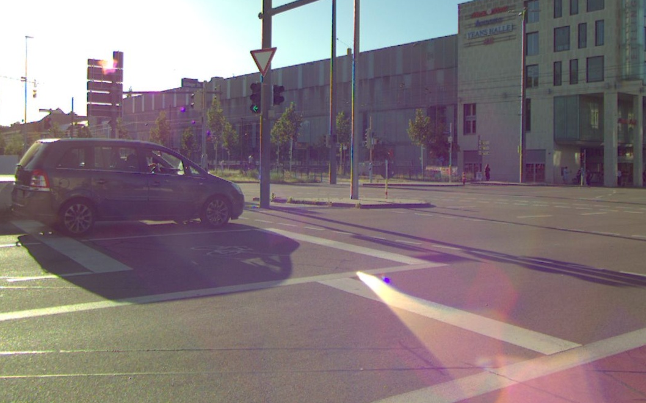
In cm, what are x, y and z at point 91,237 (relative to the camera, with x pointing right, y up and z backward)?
(-367, -56, -918)

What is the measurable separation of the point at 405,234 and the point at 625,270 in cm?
359

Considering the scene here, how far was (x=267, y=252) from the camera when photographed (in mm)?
8560

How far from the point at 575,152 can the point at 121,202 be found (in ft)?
230

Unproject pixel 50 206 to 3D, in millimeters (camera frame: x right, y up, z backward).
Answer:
(-4489, -106, -9437)

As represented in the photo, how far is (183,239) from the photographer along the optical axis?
30.6 feet

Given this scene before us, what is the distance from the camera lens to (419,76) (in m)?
80.3

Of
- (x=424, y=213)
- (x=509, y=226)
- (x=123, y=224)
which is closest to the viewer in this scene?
(x=123, y=224)

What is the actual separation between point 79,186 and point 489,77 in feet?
226

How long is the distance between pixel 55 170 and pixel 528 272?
7.16 metres

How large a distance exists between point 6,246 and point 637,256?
9198 millimetres

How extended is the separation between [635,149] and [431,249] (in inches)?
2611

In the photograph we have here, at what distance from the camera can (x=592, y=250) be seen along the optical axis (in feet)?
33.2

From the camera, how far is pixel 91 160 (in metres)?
9.90

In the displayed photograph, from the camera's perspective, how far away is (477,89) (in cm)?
7423

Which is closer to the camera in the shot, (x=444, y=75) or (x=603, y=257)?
(x=603, y=257)

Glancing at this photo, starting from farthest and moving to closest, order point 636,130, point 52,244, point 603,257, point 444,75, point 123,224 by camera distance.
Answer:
1. point 444,75
2. point 636,130
3. point 123,224
4. point 603,257
5. point 52,244

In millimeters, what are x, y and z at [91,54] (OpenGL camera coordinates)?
(-12489, 7595, -30692)

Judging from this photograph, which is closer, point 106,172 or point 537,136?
point 106,172

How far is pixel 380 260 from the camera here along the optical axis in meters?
8.48

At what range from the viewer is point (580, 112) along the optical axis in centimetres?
6775

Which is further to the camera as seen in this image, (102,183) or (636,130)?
(636,130)

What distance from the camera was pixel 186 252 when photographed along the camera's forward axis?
819 centimetres
